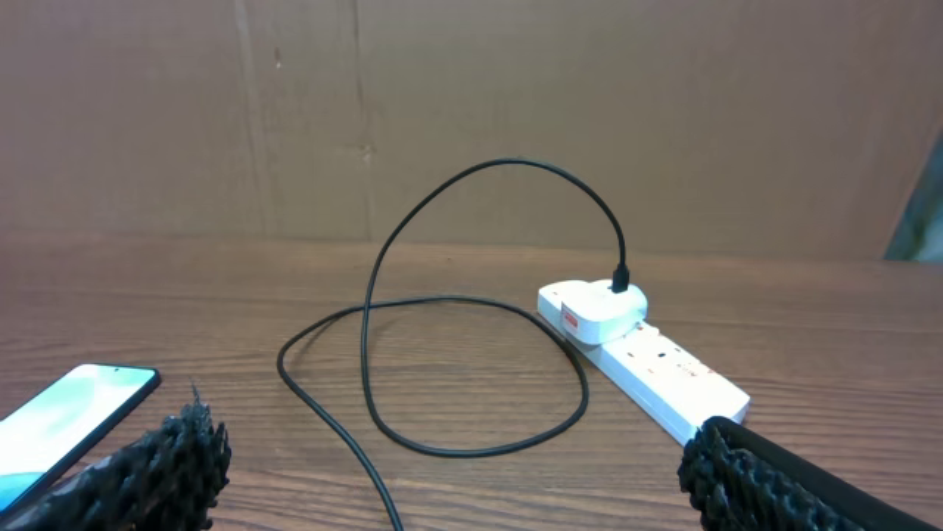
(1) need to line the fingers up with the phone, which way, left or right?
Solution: left
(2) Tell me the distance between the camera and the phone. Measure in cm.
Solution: 33.5
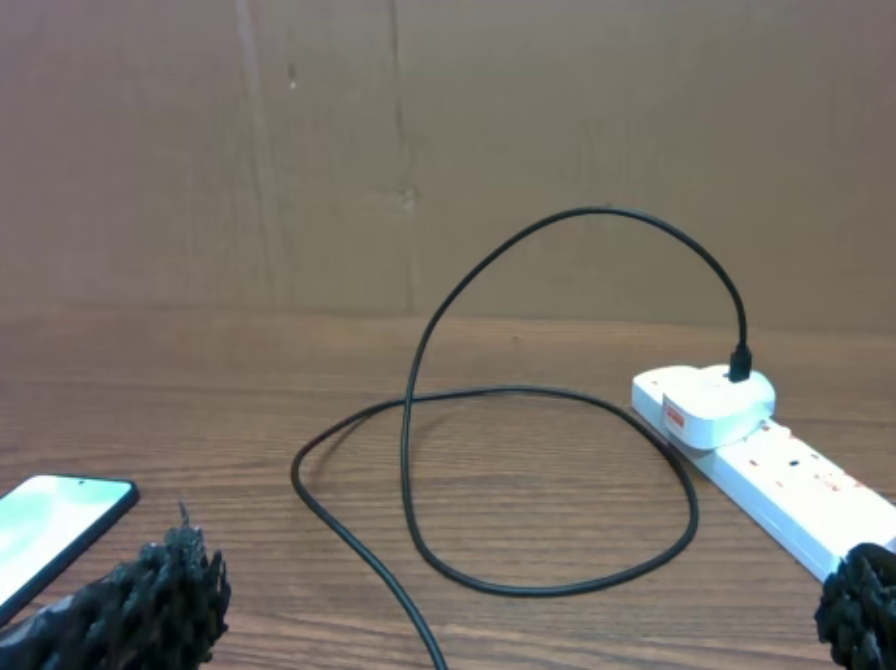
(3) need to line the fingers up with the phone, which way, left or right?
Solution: left
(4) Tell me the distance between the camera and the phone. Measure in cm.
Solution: 33.5
